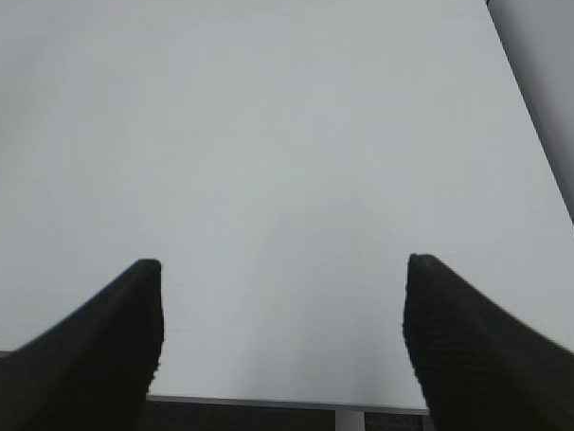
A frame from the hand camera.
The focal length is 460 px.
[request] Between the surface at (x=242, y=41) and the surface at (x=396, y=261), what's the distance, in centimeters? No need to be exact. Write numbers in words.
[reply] thirty-four centimetres
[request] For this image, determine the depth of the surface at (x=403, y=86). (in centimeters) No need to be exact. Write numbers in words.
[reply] fifty-four centimetres
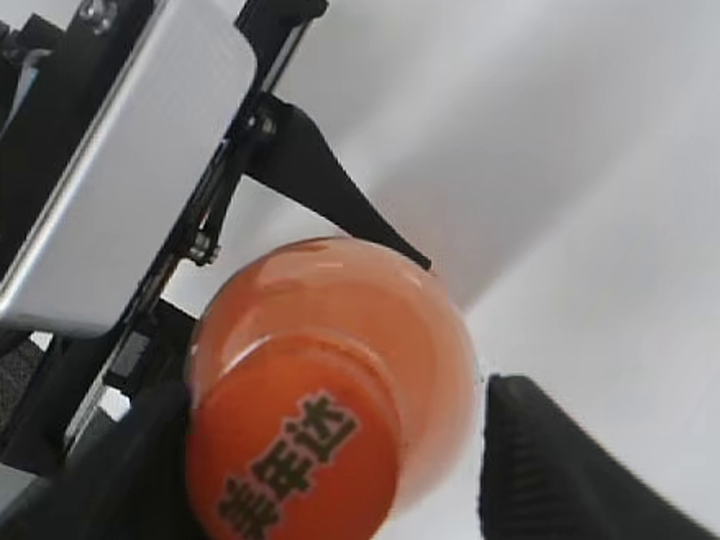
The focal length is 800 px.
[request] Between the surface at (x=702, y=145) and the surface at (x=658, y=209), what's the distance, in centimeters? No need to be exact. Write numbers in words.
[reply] three centimetres
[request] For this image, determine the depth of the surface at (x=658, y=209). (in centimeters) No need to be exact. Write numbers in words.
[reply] thirty-four centimetres
